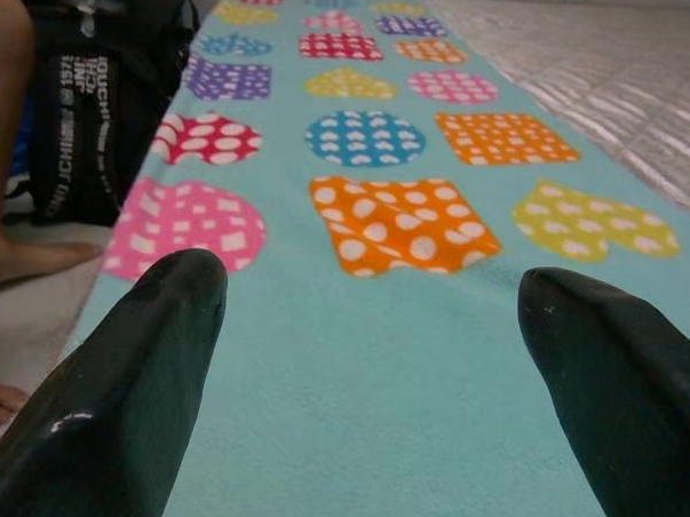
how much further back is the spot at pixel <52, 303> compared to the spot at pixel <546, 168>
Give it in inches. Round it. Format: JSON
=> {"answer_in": 15}
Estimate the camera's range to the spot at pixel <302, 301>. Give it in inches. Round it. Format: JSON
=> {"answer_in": 12}
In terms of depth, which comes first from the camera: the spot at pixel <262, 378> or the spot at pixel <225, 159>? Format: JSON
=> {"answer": "spot at pixel <262, 378>"}
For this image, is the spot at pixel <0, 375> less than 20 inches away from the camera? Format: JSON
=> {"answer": false}
